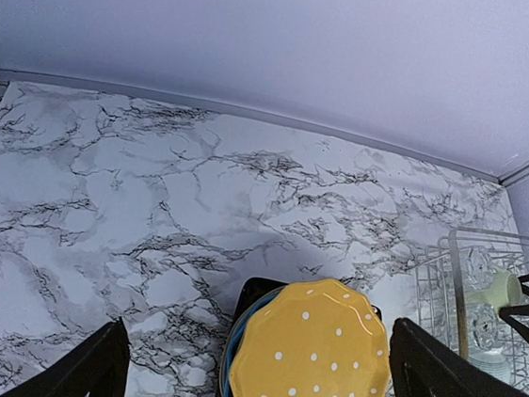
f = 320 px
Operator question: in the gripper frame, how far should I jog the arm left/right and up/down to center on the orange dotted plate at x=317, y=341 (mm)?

61 mm to the right, 181 mm down.

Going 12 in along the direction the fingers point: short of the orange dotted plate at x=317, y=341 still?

No.

